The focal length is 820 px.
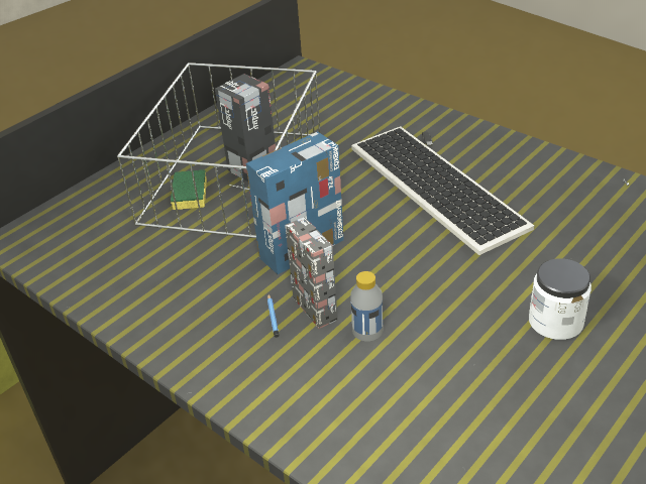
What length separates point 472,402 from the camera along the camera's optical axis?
124.1 centimetres

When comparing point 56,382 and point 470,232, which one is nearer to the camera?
point 470,232

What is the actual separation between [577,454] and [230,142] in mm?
918

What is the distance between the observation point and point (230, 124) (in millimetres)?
1660

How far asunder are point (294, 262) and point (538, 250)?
46.2cm

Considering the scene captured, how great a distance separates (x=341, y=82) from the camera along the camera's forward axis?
2.03 metres

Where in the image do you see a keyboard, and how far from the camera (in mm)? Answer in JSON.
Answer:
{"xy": [443, 191], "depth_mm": 1633}

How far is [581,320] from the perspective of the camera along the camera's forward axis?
1.31 m

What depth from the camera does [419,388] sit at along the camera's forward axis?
1269 mm

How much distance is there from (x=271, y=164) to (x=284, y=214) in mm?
93

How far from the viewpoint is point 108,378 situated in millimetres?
2071

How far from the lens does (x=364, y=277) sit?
4.253ft

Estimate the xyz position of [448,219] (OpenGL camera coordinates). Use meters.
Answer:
(0.239, 0.043, -1.565)

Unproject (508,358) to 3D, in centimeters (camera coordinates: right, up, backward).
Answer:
(29.4, -18.5, -130.5)

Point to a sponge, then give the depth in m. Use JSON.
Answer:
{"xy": [187, 190], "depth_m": 1.670}

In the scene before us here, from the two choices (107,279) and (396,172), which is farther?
(396,172)

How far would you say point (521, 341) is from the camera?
1.33 metres

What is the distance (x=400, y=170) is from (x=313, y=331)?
47.1 cm

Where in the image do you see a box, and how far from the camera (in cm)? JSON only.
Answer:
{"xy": [295, 195], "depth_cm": 141.7}

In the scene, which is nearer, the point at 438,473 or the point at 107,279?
the point at 438,473
